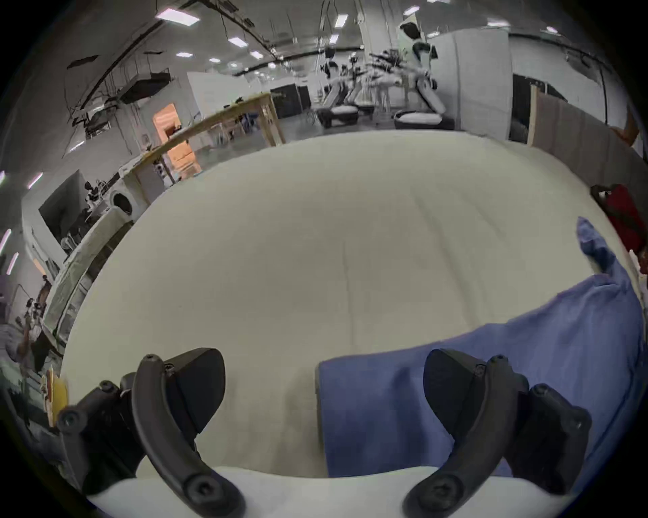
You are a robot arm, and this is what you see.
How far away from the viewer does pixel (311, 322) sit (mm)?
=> 160 mm.
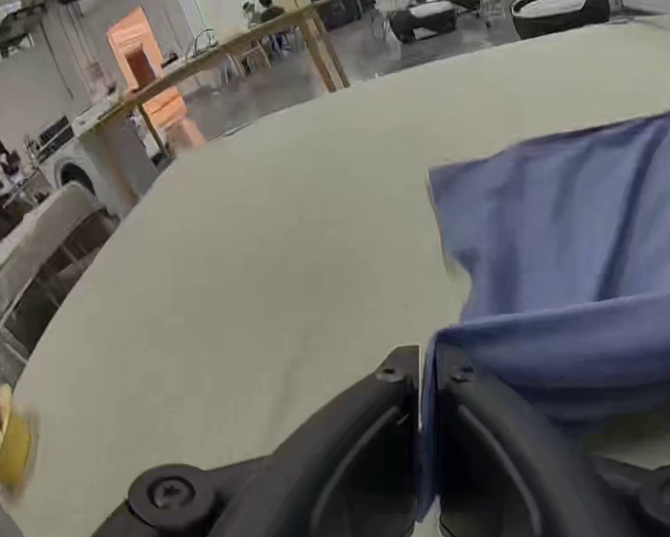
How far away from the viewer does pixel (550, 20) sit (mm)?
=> 1584 mm.
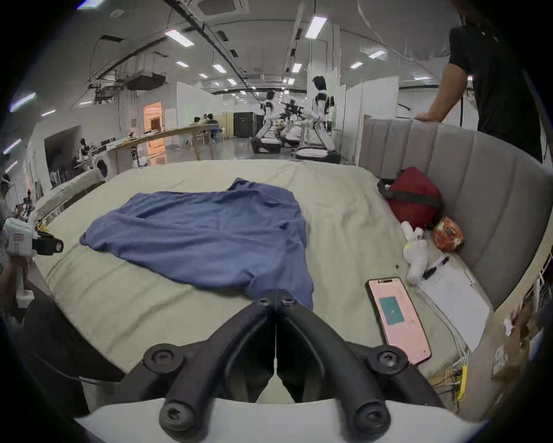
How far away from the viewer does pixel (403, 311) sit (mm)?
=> 179 mm.
